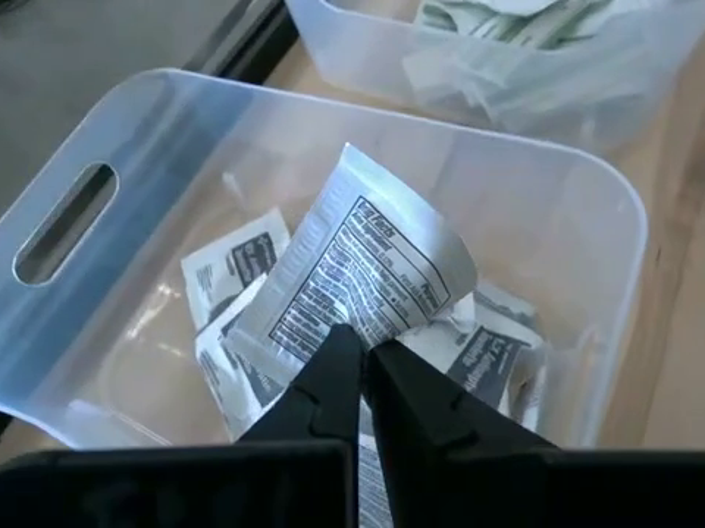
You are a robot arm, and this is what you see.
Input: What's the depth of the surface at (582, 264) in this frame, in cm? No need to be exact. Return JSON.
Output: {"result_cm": 21}
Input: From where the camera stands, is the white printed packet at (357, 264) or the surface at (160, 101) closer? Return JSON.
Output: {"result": "white printed packet at (357, 264)"}
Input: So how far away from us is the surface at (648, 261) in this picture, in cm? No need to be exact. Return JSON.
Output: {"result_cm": 20}
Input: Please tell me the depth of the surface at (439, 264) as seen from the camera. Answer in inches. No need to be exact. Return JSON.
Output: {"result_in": 4}
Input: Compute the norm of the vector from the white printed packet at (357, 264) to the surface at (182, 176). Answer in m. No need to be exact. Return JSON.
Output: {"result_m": 0.17}
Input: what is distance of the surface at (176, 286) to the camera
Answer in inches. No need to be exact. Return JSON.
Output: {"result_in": 9}
